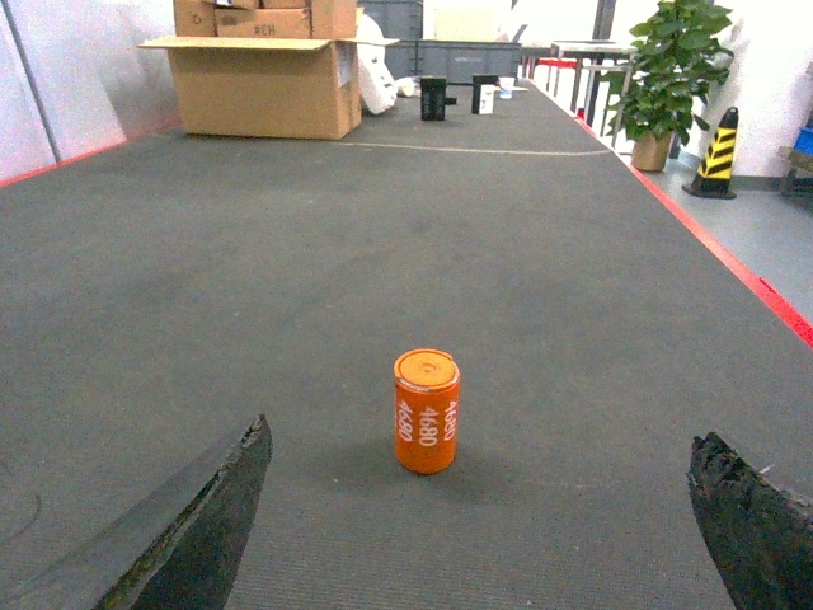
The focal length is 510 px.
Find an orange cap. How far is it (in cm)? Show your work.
Pixel: (427, 409)
Endpoints: (427, 348), (427, 474)
Span in pixels = 474 - 348 = 126 px
Real span ≈ 9.1 cm
Depth = focal length × real span / span in pixels = 510 × 9.1 / 126 = 36.8 cm
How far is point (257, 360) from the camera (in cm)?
48.9
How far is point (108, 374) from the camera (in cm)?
46.5
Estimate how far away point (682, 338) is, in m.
0.534
